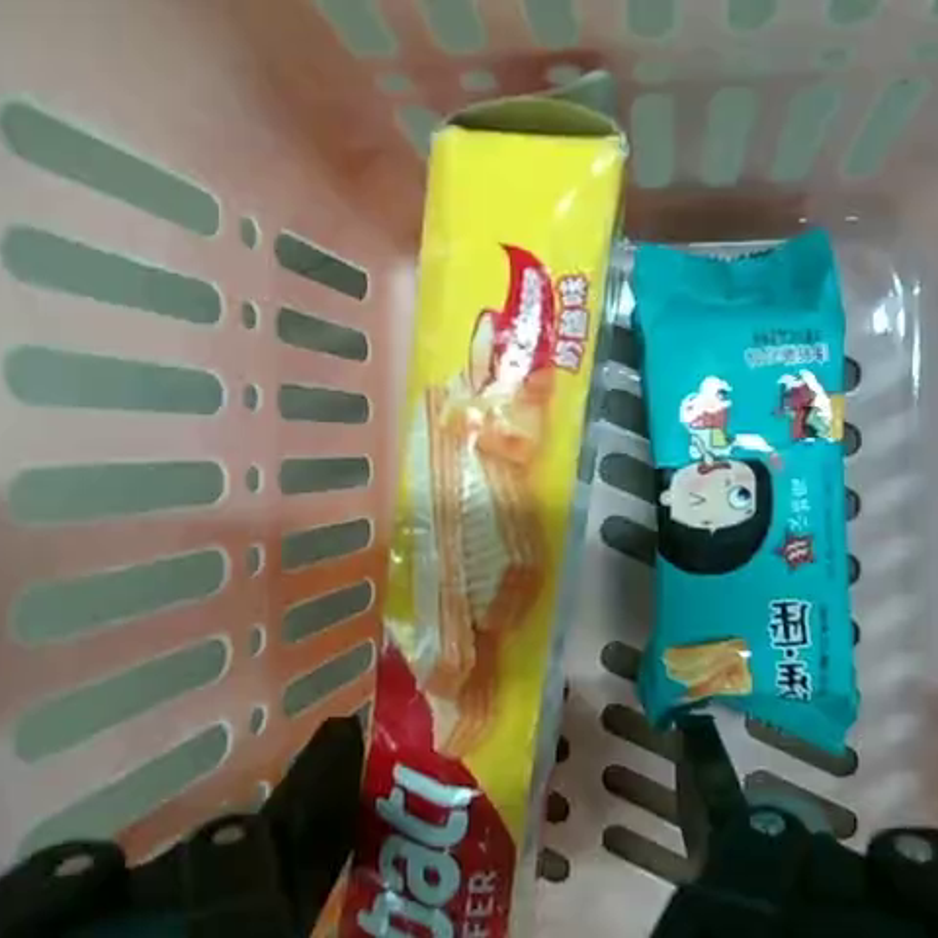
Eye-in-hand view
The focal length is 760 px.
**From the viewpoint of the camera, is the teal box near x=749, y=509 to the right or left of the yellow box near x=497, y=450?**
right

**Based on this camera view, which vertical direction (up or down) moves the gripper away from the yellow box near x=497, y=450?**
down

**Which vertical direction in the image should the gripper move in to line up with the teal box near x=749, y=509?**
up

